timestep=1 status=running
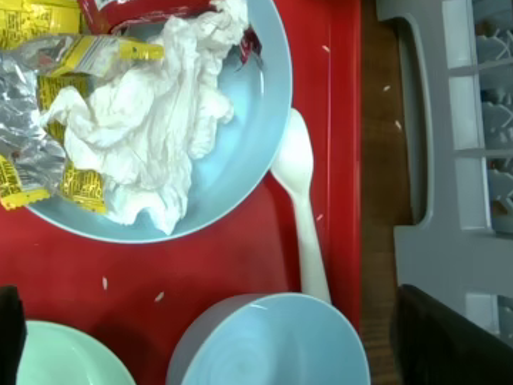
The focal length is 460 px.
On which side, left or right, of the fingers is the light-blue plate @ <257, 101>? Should be right.
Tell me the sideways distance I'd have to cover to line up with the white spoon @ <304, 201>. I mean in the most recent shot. Roughly 2.3 in to the right.
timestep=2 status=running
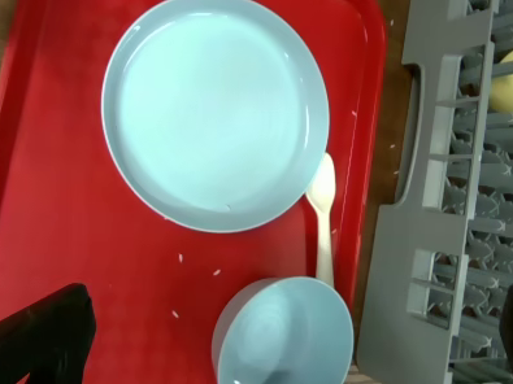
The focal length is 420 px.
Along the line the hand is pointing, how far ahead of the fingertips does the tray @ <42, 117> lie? Approx. 7.6 in.
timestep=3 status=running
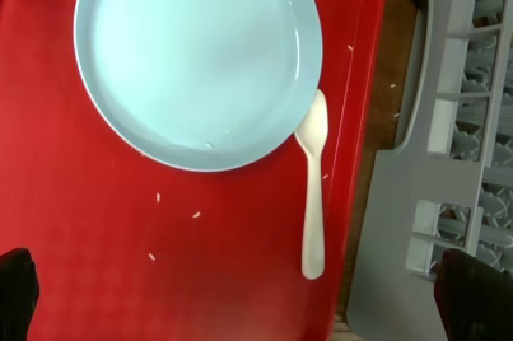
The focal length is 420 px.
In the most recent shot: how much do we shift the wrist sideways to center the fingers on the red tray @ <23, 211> About 5.4 in to the left.
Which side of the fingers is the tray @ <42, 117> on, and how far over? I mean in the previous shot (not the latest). For the tray @ <42, 117>: 6.8 in to the left.
